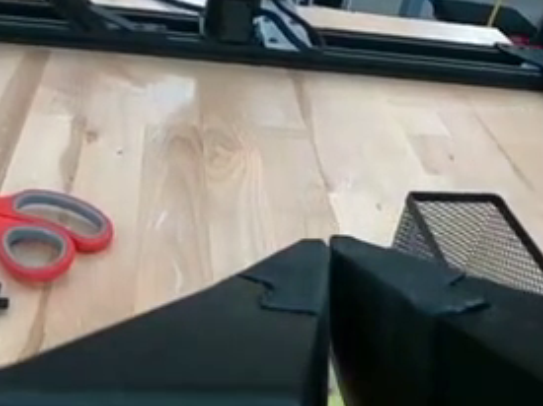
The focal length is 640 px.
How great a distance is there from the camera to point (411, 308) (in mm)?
69

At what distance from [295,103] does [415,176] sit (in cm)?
13.7

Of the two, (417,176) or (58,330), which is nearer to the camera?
(58,330)

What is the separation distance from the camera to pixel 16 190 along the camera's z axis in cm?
43.7

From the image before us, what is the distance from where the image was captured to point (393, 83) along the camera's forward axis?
671mm

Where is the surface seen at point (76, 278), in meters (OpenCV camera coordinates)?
(-0.117, 0.045, 0.384)

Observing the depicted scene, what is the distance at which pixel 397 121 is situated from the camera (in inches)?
23.95

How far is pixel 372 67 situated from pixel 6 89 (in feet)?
1.187

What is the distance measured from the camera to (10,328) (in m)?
0.348

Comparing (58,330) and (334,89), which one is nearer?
(58,330)

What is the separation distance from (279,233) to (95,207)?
0.125 metres

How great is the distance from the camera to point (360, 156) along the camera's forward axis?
546 millimetres

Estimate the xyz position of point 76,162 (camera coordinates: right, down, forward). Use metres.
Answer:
(-0.145, -0.030, 0.471)

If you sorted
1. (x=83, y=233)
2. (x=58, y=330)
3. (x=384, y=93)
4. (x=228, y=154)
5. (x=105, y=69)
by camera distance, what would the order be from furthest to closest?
1. (x=384, y=93)
2. (x=105, y=69)
3. (x=228, y=154)
4. (x=83, y=233)
5. (x=58, y=330)

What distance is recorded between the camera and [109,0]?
0.706 m

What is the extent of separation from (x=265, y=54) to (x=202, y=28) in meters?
0.071

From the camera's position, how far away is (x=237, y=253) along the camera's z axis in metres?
0.426

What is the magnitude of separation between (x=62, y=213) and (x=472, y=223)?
0.258 meters

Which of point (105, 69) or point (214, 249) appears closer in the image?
point (214, 249)

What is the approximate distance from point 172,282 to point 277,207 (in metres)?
0.110

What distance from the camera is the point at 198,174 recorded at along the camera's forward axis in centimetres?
48.7

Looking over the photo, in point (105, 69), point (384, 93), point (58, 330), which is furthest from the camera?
point (384, 93)

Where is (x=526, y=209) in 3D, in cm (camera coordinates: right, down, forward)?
(20.7, 0.5, 52.2)
